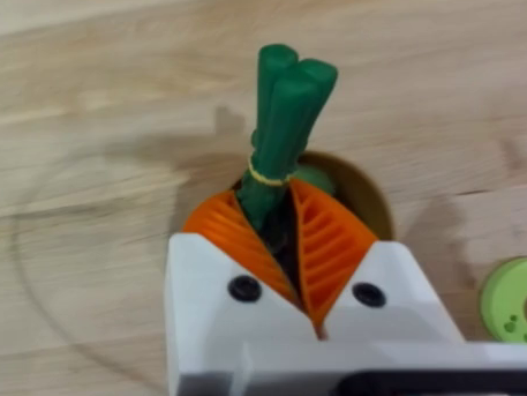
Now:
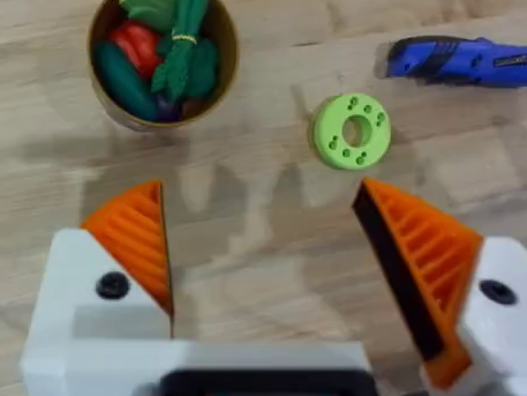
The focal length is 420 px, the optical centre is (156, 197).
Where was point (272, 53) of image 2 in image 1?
[425, 204]
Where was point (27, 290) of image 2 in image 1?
out of view
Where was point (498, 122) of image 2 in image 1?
out of view
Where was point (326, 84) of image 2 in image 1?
[500, 243]
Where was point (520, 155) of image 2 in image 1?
out of view
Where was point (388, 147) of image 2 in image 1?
out of view
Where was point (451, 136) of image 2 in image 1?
out of view
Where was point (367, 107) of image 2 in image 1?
out of view
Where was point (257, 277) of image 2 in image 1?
out of view
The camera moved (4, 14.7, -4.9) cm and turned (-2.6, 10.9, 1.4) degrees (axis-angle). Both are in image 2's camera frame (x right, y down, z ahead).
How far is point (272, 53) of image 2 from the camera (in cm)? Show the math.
Same point in image 1: (425, 204)
Lens distortion: small
Corrected for the turn = (425, 204) rotated by (2.6, -10.9, -1.4) degrees = (323, 180)
Parallax in y = 180 - 53 = 127 px
Pixels from centre = 180 - 197 = -17 px
Depth = (focal length * move down - pixels from centre * move ahead) / parallax = (420 * 14.7 - (-17) * (-4.9)) / 127 = (6174 - 83.3) / 127 = 6090.7 / 127 = 48.0 cm
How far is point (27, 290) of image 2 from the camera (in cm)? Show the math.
Same point in image 1: out of view, so can't triangulate
Depth by eye ≈ 44.8 cm
